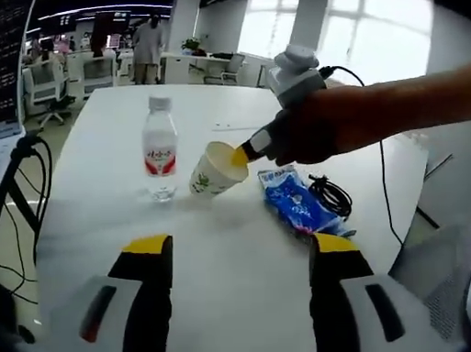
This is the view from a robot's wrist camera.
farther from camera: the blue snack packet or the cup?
That's the blue snack packet.
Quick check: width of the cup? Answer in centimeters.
6 cm, roughly.
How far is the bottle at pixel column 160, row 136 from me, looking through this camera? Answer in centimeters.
The bottle at pixel column 160, row 136 sits about 24 cm away.
